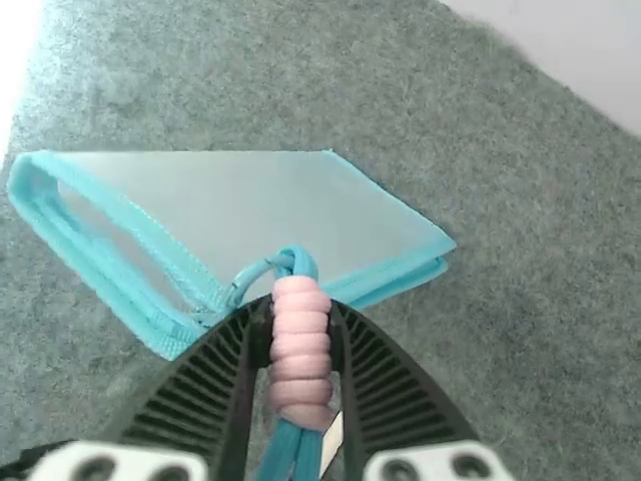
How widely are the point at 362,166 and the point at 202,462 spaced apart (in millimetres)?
295

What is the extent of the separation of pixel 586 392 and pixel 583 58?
0.25 metres

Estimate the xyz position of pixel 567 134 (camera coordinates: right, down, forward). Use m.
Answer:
(0.202, -0.082, 0.368)

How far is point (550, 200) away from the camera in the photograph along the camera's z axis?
354mm

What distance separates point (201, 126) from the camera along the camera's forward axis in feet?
1.14

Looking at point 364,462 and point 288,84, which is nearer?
point 364,462

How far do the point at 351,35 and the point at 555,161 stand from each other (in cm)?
19.2

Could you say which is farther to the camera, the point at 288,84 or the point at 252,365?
the point at 288,84

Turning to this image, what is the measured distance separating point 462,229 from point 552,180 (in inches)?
3.35

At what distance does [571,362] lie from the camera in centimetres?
32.5

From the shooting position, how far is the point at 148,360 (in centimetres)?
30.9

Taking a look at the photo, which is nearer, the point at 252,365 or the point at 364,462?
the point at 364,462

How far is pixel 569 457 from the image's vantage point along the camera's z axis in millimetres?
309

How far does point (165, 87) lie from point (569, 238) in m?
0.33

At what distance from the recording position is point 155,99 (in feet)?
1.15

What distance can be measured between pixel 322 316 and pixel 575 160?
32.4 cm

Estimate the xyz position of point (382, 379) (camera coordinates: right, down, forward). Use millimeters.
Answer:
(14, 31, 98)

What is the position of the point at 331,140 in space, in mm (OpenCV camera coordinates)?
(11, -74, 351)

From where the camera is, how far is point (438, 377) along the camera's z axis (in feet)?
1.04

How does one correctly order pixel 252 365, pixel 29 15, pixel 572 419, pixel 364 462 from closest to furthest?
pixel 364 462 < pixel 252 365 < pixel 572 419 < pixel 29 15

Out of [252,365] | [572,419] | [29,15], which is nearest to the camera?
[252,365]

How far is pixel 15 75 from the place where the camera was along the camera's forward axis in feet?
1.14

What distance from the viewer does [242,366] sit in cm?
10.3
